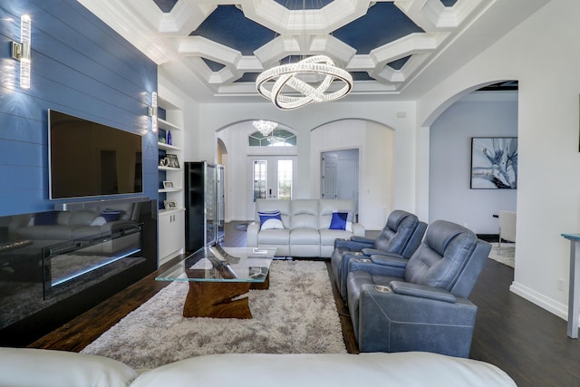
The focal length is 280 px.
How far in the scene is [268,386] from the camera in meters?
0.54

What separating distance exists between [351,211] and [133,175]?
3462 mm

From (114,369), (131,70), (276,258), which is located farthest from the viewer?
(276,258)

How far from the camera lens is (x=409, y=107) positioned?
587 cm

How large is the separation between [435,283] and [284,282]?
6.45 ft

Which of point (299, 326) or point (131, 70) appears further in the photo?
point (131, 70)

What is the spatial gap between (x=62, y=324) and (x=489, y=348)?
3.61 meters

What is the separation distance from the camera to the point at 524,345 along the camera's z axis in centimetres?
224

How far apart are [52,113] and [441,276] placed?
331 centimetres

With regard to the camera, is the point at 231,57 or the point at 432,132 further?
the point at 432,132

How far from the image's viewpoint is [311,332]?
2363 millimetres

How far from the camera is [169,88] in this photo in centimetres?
473

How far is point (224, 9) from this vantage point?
3.15 meters

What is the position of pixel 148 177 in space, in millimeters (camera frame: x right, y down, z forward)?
(-1955, -225, 3877)

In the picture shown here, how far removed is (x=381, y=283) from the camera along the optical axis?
248cm

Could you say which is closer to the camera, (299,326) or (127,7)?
(299,326)

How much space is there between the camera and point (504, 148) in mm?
6090

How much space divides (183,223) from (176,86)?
2436mm

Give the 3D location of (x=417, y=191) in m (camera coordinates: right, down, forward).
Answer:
(2.63, -0.04, 5.82)

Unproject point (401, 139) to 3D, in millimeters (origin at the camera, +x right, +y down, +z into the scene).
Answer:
(2358, -1145, 5926)

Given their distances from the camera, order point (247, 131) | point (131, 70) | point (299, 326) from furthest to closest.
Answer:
point (247, 131) → point (131, 70) → point (299, 326)

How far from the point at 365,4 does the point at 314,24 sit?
0.66m

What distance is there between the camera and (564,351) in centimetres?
217
